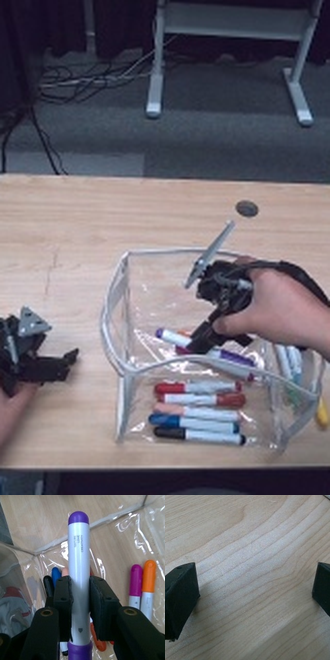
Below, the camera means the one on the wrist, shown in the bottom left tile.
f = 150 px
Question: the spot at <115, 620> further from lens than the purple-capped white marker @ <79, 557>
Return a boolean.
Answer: False

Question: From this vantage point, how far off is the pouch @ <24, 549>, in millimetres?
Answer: ~272 mm

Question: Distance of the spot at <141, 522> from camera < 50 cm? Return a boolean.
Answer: True

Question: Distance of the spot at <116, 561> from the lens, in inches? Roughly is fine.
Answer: ~10 in

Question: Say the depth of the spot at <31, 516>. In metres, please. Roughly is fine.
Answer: ~0.27 m

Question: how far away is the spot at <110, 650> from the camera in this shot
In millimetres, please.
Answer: ~240 mm

